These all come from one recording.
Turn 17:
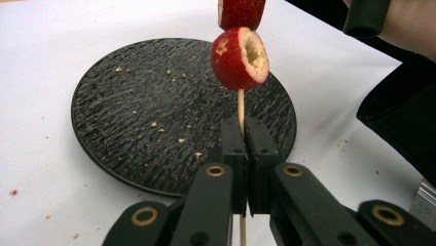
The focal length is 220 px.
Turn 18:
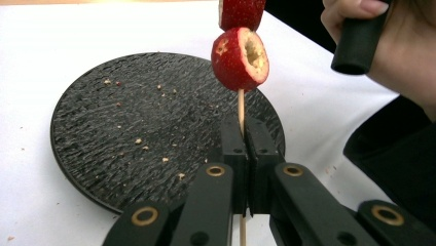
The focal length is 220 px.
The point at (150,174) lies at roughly 17.3 centimetres from the camera.
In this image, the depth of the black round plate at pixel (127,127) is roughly 20.0 centimetres.
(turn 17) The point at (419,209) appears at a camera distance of 20.3 centimetres.
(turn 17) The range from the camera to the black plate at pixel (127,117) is 19.8 centimetres.
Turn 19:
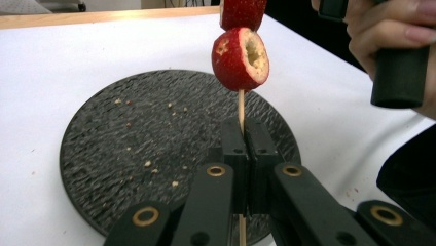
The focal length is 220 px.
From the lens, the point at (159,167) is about 18.9 centimetres away.
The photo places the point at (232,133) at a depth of 9.3 centimetres.
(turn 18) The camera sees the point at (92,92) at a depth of 20.9 centimetres.
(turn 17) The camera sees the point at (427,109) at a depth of 16.9 centimetres.
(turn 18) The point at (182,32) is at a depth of 37.3 centimetres.
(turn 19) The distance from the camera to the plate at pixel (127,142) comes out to 19.7 centimetres.
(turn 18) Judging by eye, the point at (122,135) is 19.3 centimetres from the camera.
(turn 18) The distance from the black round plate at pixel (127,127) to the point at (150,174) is 5.3 centimetres.
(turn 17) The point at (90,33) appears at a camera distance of 29.3 centimetres.
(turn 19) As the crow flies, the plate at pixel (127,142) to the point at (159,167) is 3.8 centimetres.
